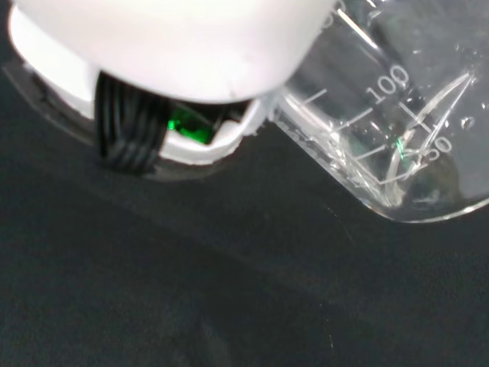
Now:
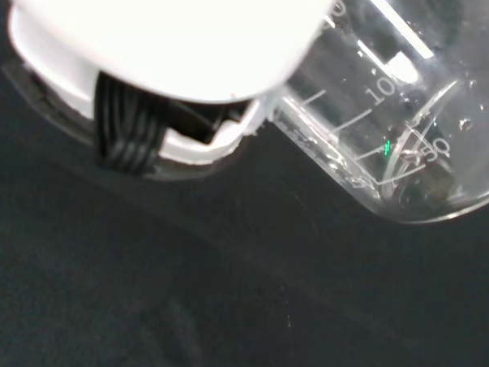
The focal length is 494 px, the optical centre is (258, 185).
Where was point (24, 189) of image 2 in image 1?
[53, 216]
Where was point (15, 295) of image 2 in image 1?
[47, 321]
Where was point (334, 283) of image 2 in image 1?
[378, 299]
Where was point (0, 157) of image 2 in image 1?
[29, 186]
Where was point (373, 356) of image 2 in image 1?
out of view
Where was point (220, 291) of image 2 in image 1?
[254, 311]
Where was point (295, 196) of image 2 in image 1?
[327, 207]
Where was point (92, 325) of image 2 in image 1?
[123, 350]
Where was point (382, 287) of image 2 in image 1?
[433, 301]
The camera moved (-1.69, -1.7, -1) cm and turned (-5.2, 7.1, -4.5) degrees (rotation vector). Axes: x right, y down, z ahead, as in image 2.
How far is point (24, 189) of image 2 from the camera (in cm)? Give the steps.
In image 1: (53, 216)
Lens distortion: small
With the camera's turn undone = (53, 216) rotated by (5.2, -7.1, 4.5) degrees = (-23, 152)
Shift in x = -23 - 24 = -47 px
Pixels from centre = -23 - 258 = -281 px
Depth = (focal length * move right - pixels from centre * move ahead) / shift = (494 * (-1.69) - (-281) * (-1)) / (-47) = (-834.86 - 281) / (-47) = -1115.86 / (-47) = 23.7 cm
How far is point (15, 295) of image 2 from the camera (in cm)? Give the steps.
In image 1: (47, 321)
Lens distortion: small
With the camera's turn undone = (47, 321) rotated by (5.2, -7.1, 4.5) degrees = (-34, 261)
Shift in x = -34 - 15 = -49 px
Pixels from centre = -34 - 258 = -292 px
Depth = (focal length * move right - pixels from centre * move ahead) / shift = (494 * (-1.69) - (-292) * (-1)) / (-49) = (-834.86 - 292) / (-49) = -1126.86 / (-49) = 23.0 cm
